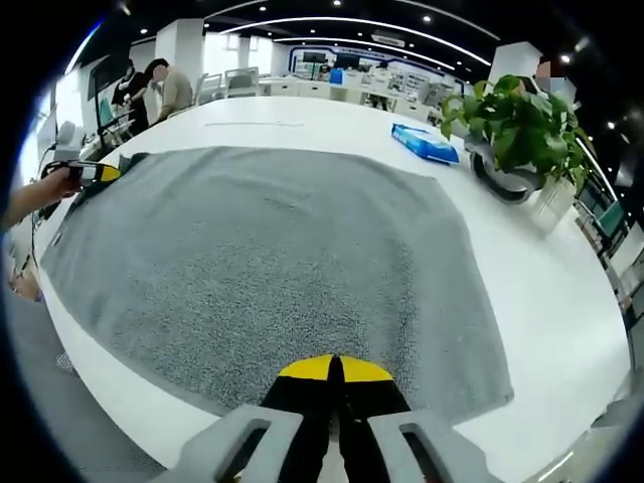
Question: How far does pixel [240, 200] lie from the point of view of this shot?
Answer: approximately 202 millimetres

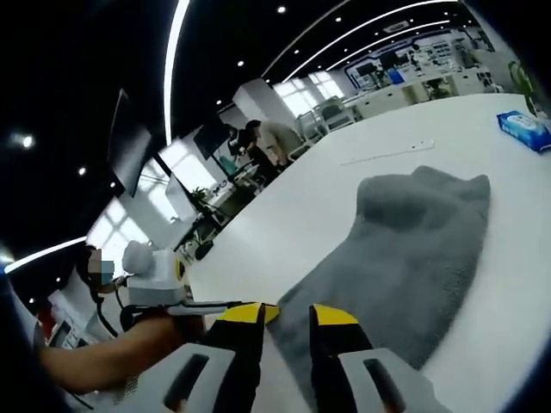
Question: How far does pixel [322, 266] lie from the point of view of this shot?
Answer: approximately 240 millimetres

